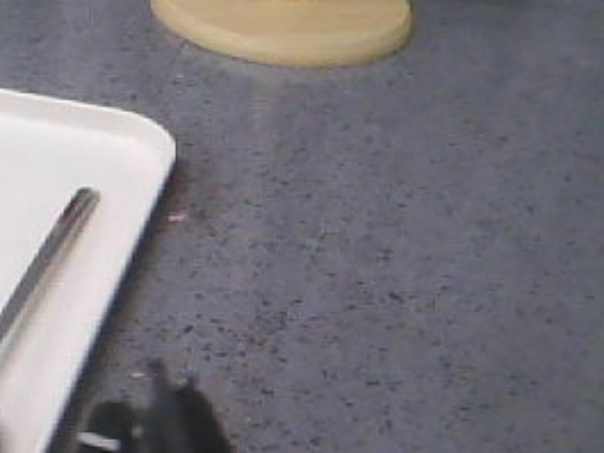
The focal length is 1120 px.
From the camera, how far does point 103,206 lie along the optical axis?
1.478ft

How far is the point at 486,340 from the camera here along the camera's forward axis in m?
0.417

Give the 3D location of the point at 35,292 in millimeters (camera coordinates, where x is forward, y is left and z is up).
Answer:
(398, 96, -24)

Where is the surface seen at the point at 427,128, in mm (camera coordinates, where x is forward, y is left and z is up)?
(552, -59, 47)

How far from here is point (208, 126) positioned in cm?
52.5

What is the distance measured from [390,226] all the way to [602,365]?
10.0cm

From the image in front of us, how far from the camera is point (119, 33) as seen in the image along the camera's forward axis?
603 millimetres

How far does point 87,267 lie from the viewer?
0.413m

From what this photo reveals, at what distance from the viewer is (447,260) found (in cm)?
45.6

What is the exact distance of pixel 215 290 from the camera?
417 mm

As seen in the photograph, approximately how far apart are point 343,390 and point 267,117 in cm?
19.4

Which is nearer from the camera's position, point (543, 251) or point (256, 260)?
point (256, 260)

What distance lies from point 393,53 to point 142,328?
28.6cm

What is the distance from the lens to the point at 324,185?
1.617 feet

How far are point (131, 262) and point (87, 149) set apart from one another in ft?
0.278

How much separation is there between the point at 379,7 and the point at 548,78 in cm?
10.0

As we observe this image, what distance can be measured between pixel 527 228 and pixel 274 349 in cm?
14.2

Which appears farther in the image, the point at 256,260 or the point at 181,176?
the point at 181,176

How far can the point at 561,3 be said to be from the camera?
2.365 ft

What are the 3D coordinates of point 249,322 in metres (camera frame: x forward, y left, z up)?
(0.403, 0.019, -0.034)
